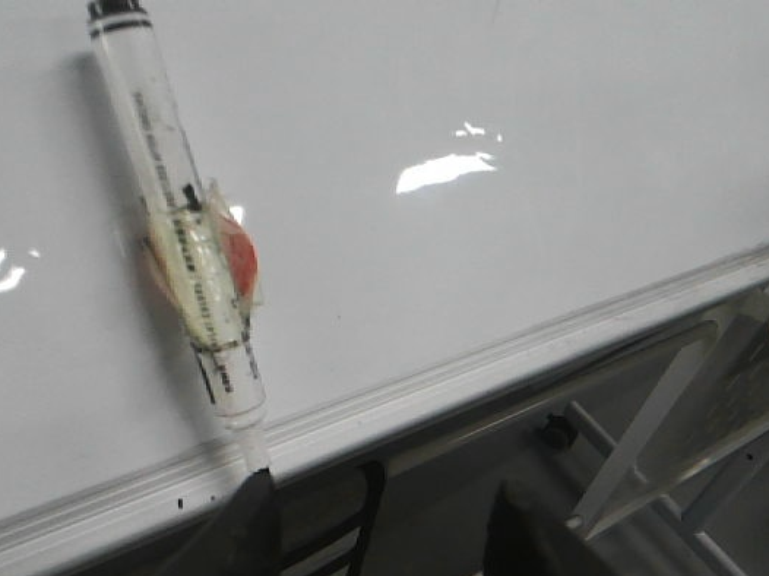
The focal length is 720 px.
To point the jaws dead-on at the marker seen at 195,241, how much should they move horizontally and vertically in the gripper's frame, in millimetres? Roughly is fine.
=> left: 49 mm / up: 25 mm
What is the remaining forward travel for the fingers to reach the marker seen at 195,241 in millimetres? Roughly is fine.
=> 87 mm
